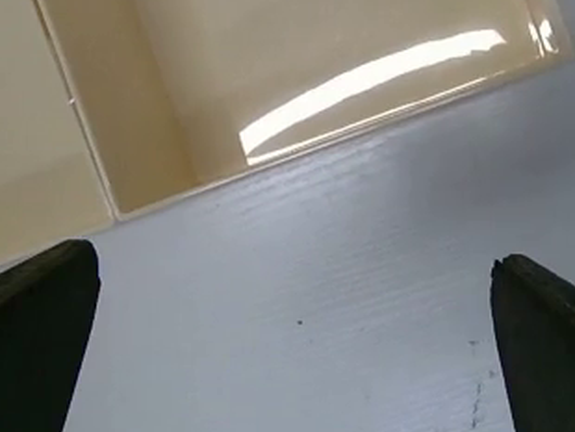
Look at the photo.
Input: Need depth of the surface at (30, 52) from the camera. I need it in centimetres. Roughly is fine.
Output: 35 cm
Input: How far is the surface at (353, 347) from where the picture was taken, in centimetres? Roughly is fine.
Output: 33 cm
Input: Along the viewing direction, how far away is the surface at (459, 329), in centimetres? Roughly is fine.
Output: 31 cm
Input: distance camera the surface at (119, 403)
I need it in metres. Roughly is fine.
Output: 0.37 m
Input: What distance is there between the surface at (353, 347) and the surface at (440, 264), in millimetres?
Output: 55 mm
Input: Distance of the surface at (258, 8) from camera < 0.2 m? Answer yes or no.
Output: no
